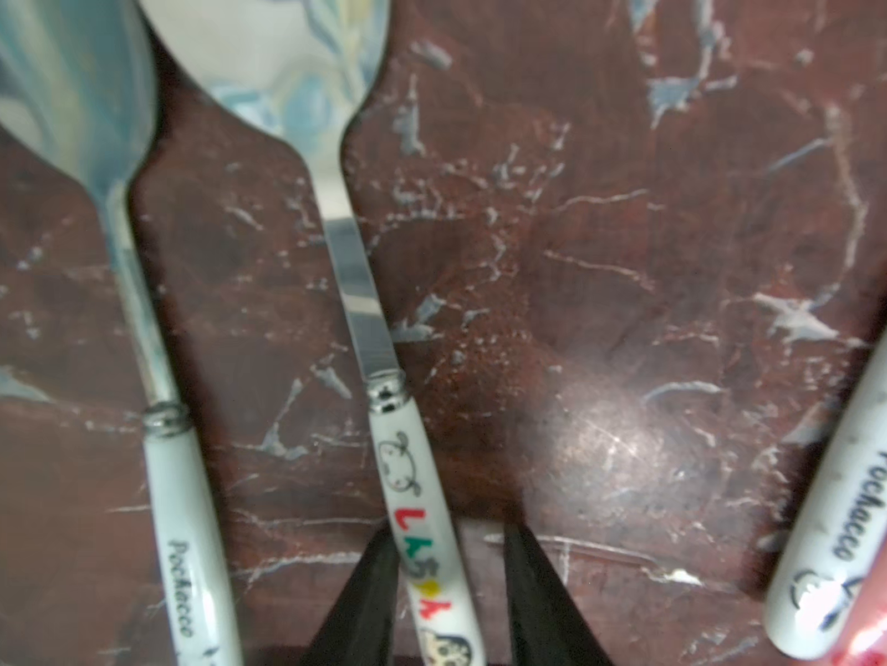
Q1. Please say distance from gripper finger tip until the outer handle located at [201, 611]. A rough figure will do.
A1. Roughly 6 cm.

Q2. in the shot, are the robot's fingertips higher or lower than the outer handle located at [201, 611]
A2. Higher.

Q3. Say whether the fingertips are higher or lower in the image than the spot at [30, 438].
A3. Lower.

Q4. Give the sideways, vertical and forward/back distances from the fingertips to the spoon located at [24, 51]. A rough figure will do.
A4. 6 cm to the left, 10 cm up, 0 cm forward.

